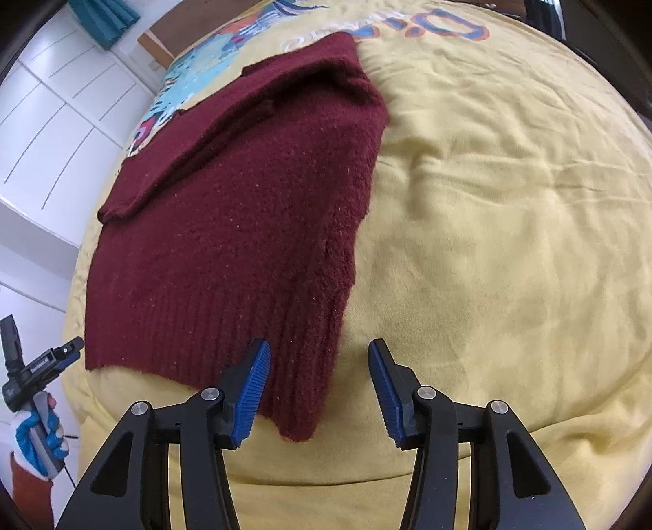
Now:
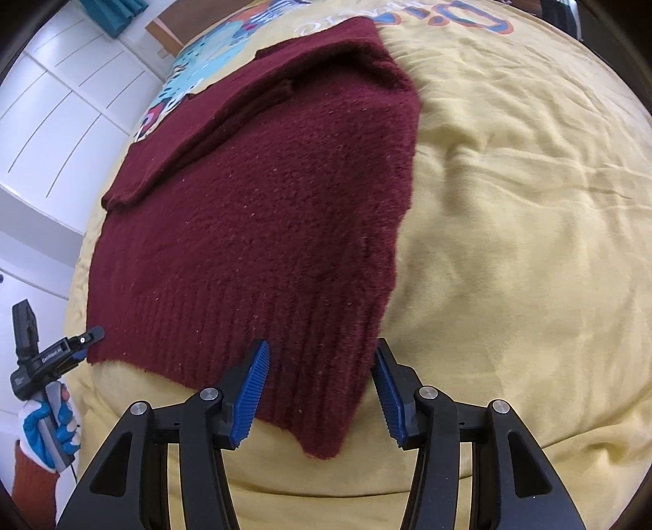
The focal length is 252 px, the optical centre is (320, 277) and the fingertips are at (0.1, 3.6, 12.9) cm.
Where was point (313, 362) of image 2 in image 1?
[287, 353]
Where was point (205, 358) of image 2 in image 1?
[198, 357]
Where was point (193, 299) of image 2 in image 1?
[187, 303]
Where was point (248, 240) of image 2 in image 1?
[234, 249]
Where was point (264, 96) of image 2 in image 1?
[248, 115]
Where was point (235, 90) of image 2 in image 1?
[222, 109]
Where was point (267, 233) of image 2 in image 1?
[250, 242]
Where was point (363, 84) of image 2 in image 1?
[337, 101]
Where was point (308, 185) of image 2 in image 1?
[285, 198]
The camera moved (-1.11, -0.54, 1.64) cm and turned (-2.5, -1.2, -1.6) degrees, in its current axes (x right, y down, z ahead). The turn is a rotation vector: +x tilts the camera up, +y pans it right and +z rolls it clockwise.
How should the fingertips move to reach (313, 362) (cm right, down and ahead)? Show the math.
Same point in image 1: (287, 353)
Lens distortion: small
Corrected for the turn = (287, 353) rotated by (2.5, 1.2, 1.6) degrees = (291, 340)
Parallax in x = 291 − 313 = -22 px
Pixels from centre = 291 − 320 = -29 px
Depth = (focal length × move right − pixels from centre × move ahead) ÷ parallax = (252 × (-1.11) − (-29) × 1.64) ÷ (-22) = (-279.72 − (-47.56)) ÷ (-22) = -232.16 ÷ (-22) = 10.6 cm
Right of the camera ≈ -0.3 cm
Down from the camera ≈ 3.7 cm
Offset = (right, down, depth) − fingertips = (-0.3, 3.7, 10.6) − (0.1, 3.6, 12.9) = (-0.4, 0.1, -2.3) cm
Between the fingers? yes
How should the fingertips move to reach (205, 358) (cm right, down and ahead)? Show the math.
Same point in image 1: (198, 357)
Lens distortion: significant, but it mostly cancels in the depth
Corrected for the turn = (198, 357) rotated by (2.5, 1.2, 1.6) degrees = (204, 341)
Parallax in y = 341 − 358 = -17 px
Pixels from centre = 341 − 277 = 64 px
Depth = (focal length × move down − pixels from centre × move ahead) ÷ parallax = (252 × (-0.54) − 64 × 1.64) ÷ (-17) = (-136.08 − 104.96) ÷ (-17) = -241.04 ÷ (-17) = 14.2 cm
Right of the camera ≈ -7.3 cm
Down from the camera ≈ 5.1 cm
Offset = (right, down, depth) − fingertips = (-7.3, 5.1, 14.2) − (0.1, 3.6, 12.9) = (-7.4, 1.5, 1.3) cm
Between the fingers? no
